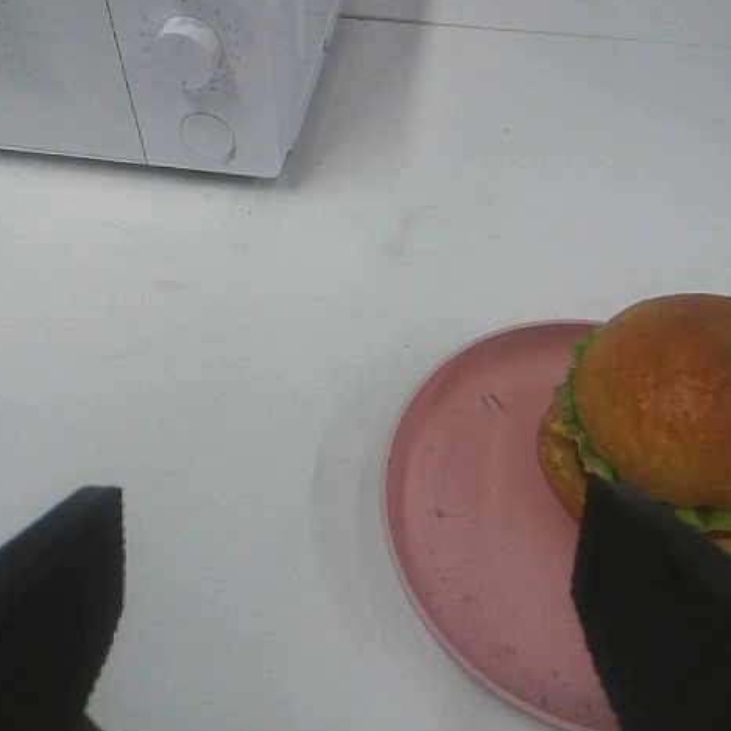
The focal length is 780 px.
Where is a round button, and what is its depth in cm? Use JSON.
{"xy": [206, 134], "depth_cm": 49.7}
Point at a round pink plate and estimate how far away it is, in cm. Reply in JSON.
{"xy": [480, 532], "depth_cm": 36.8}
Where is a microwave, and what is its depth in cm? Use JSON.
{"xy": [169, 80], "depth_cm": 45.1}
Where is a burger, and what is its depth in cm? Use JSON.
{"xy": [691, 399], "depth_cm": 29.2}
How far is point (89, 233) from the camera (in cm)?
50.7
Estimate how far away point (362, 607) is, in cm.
35.0
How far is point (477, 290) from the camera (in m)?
0.476
